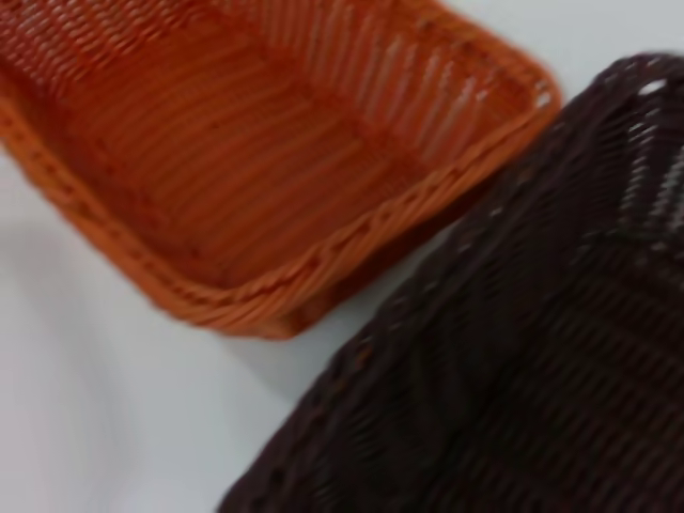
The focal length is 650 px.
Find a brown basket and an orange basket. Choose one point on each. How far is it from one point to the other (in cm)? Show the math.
Brown basket: at (512, 352), depth ~ 27.0 cm
Orange basket: at (257, 138), depth ~ 36.5 cm
Difference in the image plane ~ 16.0 cm
Depth difference = 36.5 - 27.0 = 9.5 cm
Straight-line distance = sqrt(difference in the image plane**2 + depth difference**2) = sqrt(16.0**2 + 9.5**2) = 18.6 cm
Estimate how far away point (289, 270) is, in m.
0.224
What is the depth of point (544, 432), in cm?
25.4
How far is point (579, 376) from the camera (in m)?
0.266
